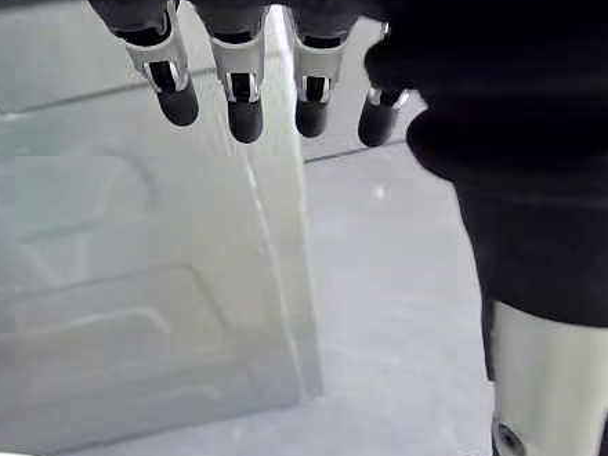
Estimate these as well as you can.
### What's the depth to pixel column 393, row 369, in mm?
575

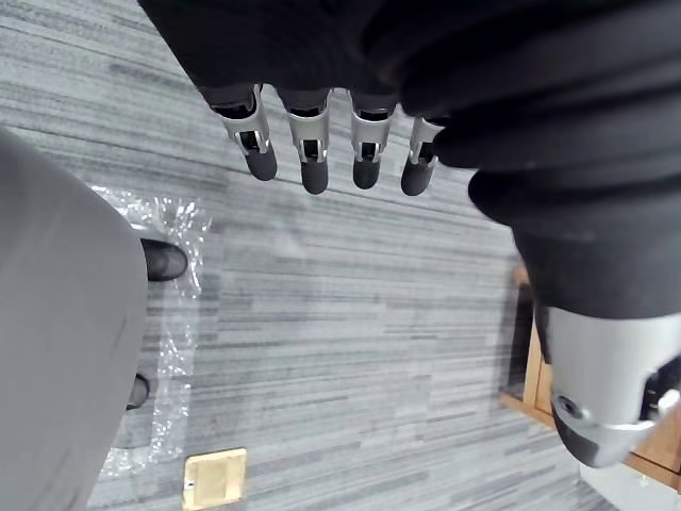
### What's the depth to pixel column 498, row 97, in mm?
64

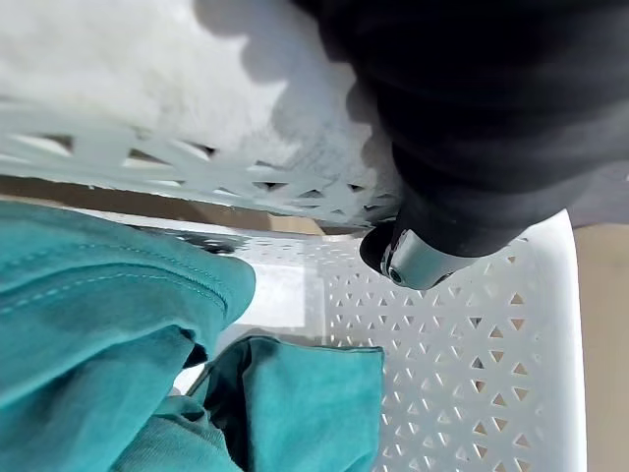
### What's the depth to pixel column 523, row 242, in mm?
120

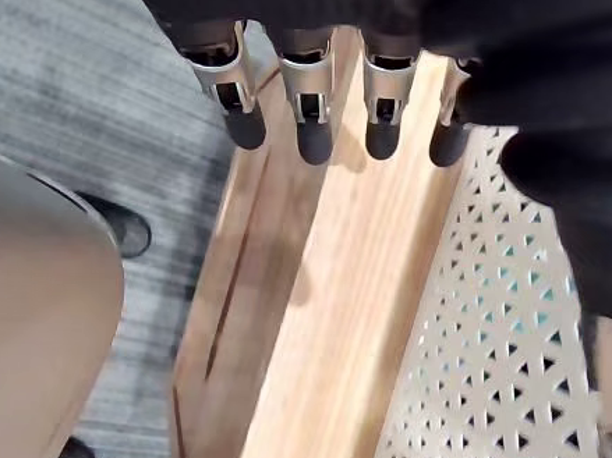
### What's the depth to pixel column 590, row 341, in mm?
66

